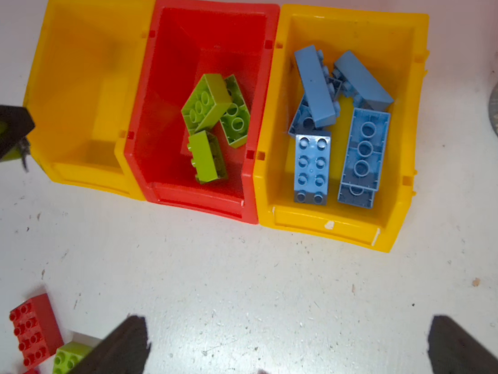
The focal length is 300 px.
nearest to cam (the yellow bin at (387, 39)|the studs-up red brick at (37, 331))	The yellow bin.
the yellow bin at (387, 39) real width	11.9 cm.
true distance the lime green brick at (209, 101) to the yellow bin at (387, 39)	17.1 cm.
